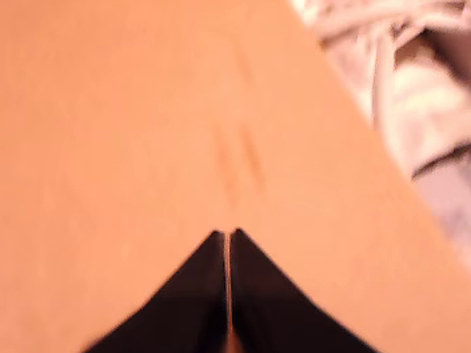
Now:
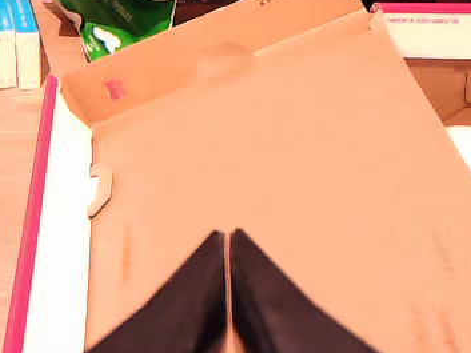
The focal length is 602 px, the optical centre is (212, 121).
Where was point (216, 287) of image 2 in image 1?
on the gripper
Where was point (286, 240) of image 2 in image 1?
[93, 93]
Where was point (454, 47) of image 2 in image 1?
out of view
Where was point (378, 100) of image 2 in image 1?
out of view
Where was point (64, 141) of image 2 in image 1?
out of view
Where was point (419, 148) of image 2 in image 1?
out of view
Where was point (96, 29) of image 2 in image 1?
out of view
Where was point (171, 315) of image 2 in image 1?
on the gripper
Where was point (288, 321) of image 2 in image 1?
on the gripper
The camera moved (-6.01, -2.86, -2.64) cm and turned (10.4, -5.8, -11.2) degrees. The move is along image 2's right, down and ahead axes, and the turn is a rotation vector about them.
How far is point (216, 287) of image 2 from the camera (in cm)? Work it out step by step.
In image 1: it moves with the camera, so can't triangulate
Depth ~ 10.6 cm
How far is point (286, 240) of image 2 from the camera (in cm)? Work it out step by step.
In image 1: (93, 93)
Lens distortion: small
Without the rotation = (93, 93) rotated by (-10.4, 5.8, 11.2) degrees = (152, 185)
Shift in x = 152 - 286 = -134 px
Pixels from centre = 152 - 212 = -60 px
Depth = (focal length * move right - pixels from centre * move ahead) / shift = (602 * (-6.01) - (-60) * (-2.64)) / (-134) = (-3618.02 - 158.4) / (-134) = -3776.42 / (-134) = 28.2 cm
